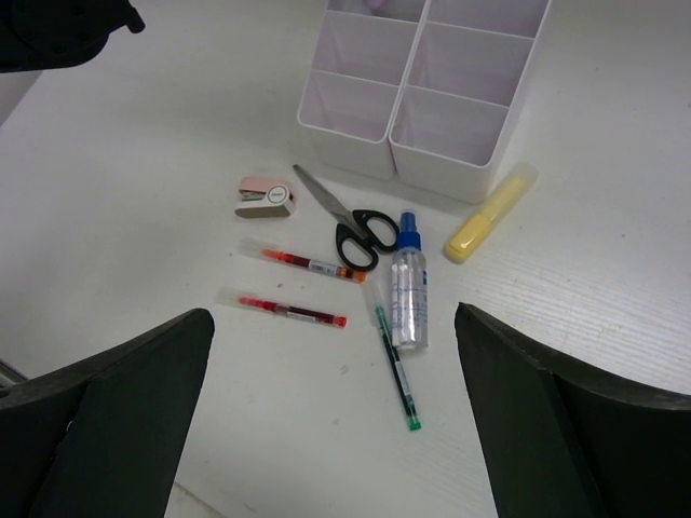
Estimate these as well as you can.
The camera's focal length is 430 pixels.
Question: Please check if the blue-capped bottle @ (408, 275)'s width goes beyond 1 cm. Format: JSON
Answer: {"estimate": true}

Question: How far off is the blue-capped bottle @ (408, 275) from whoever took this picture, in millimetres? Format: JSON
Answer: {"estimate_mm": 384}

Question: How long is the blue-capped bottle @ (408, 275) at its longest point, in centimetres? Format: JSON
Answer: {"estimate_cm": 13.1}

